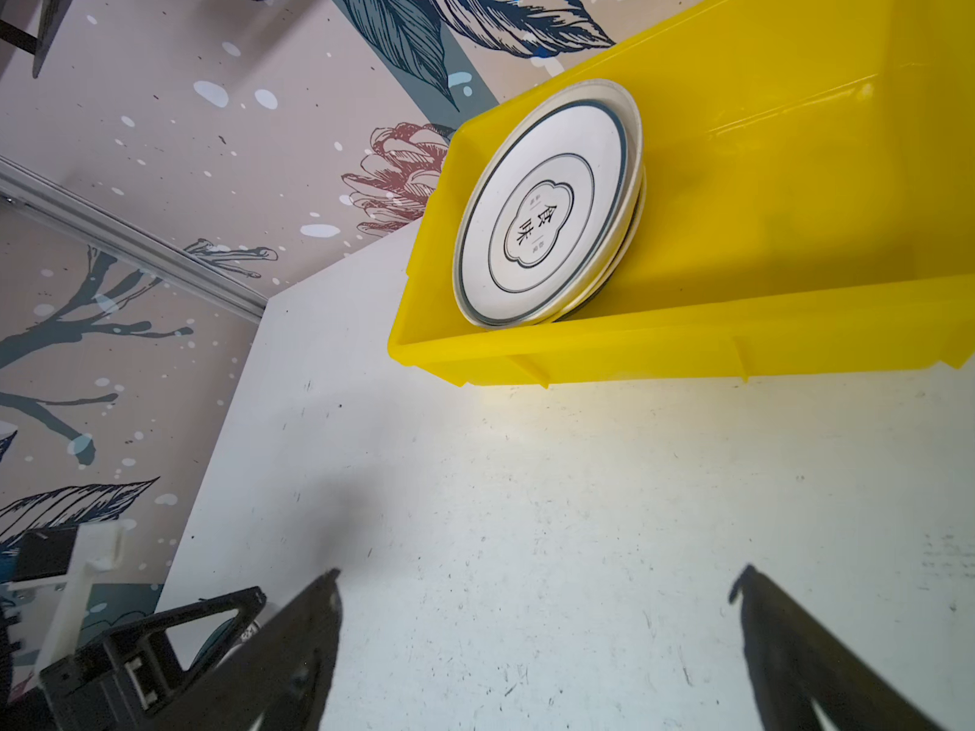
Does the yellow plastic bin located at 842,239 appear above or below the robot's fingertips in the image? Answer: Above.
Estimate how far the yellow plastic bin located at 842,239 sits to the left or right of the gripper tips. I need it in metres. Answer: Right: 0.201 m.
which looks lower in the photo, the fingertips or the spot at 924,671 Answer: The spot at 924,671.
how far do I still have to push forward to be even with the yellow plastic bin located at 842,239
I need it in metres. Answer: 0.211 m.
